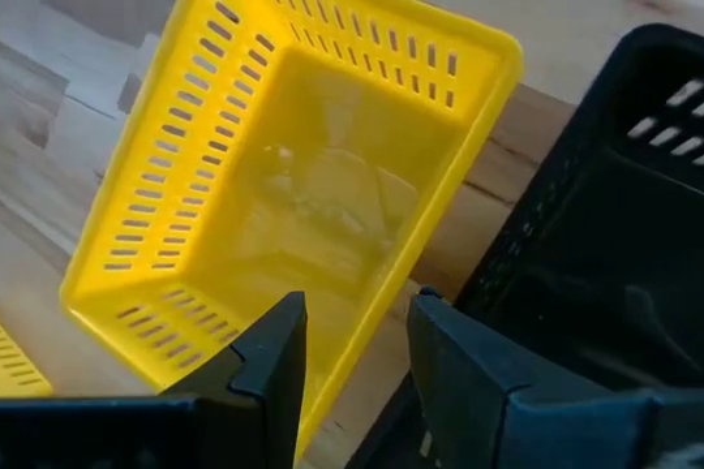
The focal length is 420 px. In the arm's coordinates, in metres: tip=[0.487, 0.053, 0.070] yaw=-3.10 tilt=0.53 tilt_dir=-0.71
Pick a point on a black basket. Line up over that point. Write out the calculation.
Black basket: at (625, 235)
Spot straight below the gripper: (380, 296)
Offset right in the picture ≈ 0.074 m
Offset up in the picture ≈ 0.019 m
Picture right, in the arm's axes = (cos(yaw), sin(yaw)) = (cos(-3.10), sin(-3.10)) = (-0.999, -0.042)
Picture up, in the arm's axes = (-sin(yaw), cos(yaw)) = (0.042, -0.999)
Move = offset right * picture right + offset up * picture up = 0.074 * (-0.999, -0.042) + 0.019 * (0.042, -0.999) = (-0.073, -0.022) m
Goal = tip + move = (0.487, 0.053) + (-0.073, -0.022) = (0.414, 0.031) m
Length of the move = sqrt((-0.073)^2 + (-0.022)^2) = 0.076 m
Already lined up (within 0.02 m)? 0.076 >= 0.02, so no
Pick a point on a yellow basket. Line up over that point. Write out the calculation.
Yellow basket: at (312, 183)
Spot straight below the gripper: (380, 296)
Offset right in the picture ≈ -0.045 m
Offset up in the picture ≈ 0.041 m
Picture right, in the arm's axes = (cos(yaw), sin(yaw)) = (cos(-3.10), sin(-3.10)) = (-0.999, -0.042)
Picture up, in the arm's axes = (-sin(yaw), cos(yaw)) = (0.042, -0.999)
Move = offset right * picture right + offset up * picture up = -0.045 * (-0.999, -0.042) + 0.041 * (0.042, -0.999) = (0.047, -0.039) m
Goal = tip + move = (0.487, 0.053) + (0.047, -0.039) = (0.534, 0.014) m
Length of the move = sqrt(0.047^2 + (-0.039)^2) = 0.061 m
Already lined up (within 0.02 m)? 0.061 >= 0.02, so no
